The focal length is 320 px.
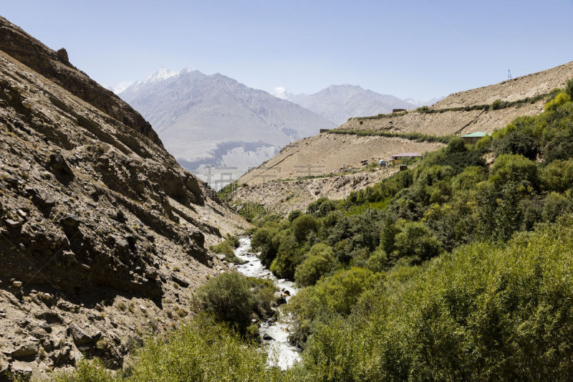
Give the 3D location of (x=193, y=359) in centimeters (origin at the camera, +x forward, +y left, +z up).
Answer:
(1398, 402, -729)

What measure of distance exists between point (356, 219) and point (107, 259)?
33.9 meters

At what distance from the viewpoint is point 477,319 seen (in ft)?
53.2

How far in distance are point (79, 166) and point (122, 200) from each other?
511 centimetres

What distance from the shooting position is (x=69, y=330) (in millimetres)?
17906

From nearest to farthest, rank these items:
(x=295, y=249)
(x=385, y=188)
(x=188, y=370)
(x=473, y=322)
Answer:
(x=188, y=370), (x=473, y=322), (x=295, y=249), (x=385, y=188)

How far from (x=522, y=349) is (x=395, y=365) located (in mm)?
6213

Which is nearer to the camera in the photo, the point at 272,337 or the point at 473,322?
the point at 473,322

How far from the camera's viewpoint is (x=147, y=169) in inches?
1935

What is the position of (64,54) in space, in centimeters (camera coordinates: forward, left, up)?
(5728, 3935, 2415)

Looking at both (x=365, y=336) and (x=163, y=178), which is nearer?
(x=365, y=336)

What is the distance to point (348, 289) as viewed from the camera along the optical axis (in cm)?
2952

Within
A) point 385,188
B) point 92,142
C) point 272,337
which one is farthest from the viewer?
point 385,188

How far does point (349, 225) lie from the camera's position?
48.0 m

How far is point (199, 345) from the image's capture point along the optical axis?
51.1 ft

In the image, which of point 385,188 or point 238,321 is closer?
point 238,321

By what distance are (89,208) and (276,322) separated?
20298mm

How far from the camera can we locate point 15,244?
18922 mm

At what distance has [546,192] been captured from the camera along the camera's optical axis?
108 ft

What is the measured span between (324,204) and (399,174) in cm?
1609

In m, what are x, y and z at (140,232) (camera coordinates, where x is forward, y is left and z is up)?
(31.17, 14.08, -4.01)

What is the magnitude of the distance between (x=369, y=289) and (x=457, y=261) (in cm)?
895

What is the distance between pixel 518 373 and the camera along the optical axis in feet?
51.6
